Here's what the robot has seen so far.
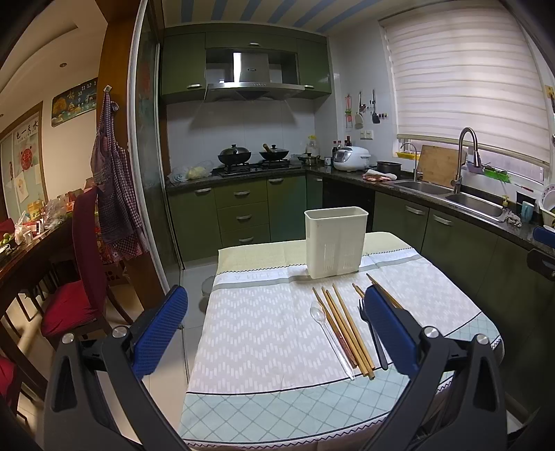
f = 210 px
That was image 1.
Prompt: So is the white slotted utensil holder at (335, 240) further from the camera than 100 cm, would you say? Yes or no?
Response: No

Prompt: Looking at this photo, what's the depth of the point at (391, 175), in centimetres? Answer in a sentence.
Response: From the viewpoint of this photo, the point at (391, 175) is 126.0 cm away.

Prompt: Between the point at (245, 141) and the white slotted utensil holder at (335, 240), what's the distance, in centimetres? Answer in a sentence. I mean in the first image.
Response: The estimated distance from the white slotted utensil holder at (335, 240) to the point at (245, 141) is 205.2 cm.

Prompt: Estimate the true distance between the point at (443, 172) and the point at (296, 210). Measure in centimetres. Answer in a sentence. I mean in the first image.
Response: In the real scene, the point at (443, 172) and the point at (296, 210) are separated by 139.7 cm, point to point.

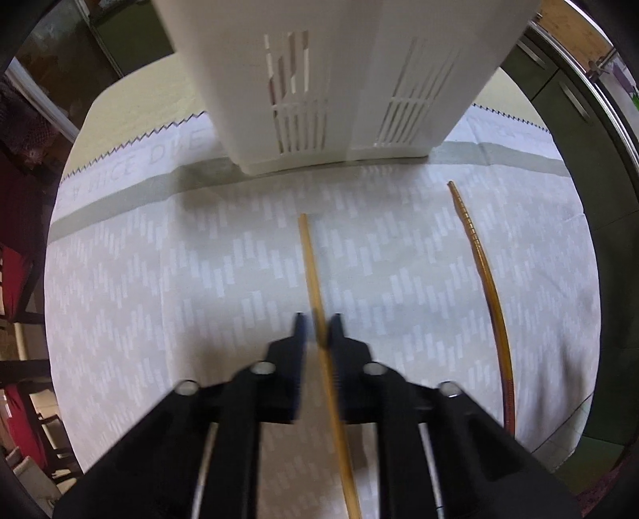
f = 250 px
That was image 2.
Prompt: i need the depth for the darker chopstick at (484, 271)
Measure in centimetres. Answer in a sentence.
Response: The camera sees the darker chopstick at (484, 271) at a depth of 13.7 cm.

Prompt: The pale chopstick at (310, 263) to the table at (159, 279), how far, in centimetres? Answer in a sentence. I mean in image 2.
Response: In the real scene, the pale chopstick at (310, 263) and the table at (159, 279) are separated by 9.6 cm, point to point.

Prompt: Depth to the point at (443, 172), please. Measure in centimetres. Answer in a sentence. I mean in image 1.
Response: Looking through the camera, the point at (443, 172) is about 113.0 cm away.

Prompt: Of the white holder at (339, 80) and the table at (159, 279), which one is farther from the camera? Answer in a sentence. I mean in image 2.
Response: Comparing the table at (159, 279) with the white holder at (339, 80), the object at greater depth is the table.

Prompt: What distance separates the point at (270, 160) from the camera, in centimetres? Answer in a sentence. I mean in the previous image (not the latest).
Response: The camera sees the point at (270, 160) at a depth of 208.7 cm.

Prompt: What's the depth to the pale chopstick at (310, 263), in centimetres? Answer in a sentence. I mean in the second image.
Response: The z-distance from the camera to the pale chopstick at (310, 263) is 13.6 cm.

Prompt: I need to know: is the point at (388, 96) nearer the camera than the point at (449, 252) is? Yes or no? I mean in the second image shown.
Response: Yes

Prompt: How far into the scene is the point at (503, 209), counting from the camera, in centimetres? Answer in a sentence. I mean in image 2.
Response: In camera coordinates, the point at (503, 209) has a depth of 14.7 cm.

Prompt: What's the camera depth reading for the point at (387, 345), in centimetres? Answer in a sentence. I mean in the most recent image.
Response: The distance between the camera and the point at (387, 345) comes out to 12.9 cm.

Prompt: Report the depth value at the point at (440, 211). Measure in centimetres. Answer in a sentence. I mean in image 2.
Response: The distance between the camera and the point at (440, 211) comes out to 14.5 cm.

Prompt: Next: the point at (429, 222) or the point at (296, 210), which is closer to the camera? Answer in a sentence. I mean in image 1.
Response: Of the point at (429, 222) and the point at (296, 210), the one in front from the camera's view is the point at (429, 222).

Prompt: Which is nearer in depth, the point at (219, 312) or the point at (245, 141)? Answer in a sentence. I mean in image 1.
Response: Of the two, the point at (219, 312) and the point at (245, 141), the one nearest the camera is the point at (219, 312).

